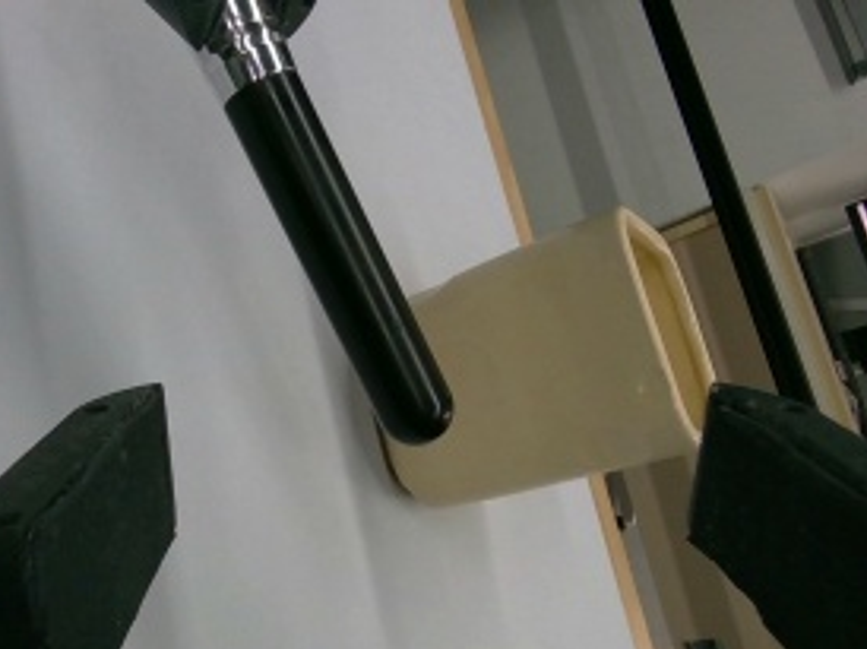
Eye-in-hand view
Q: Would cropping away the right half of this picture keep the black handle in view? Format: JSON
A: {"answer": "yes"}
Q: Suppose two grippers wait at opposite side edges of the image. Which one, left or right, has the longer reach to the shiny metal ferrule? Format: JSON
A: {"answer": "right"}
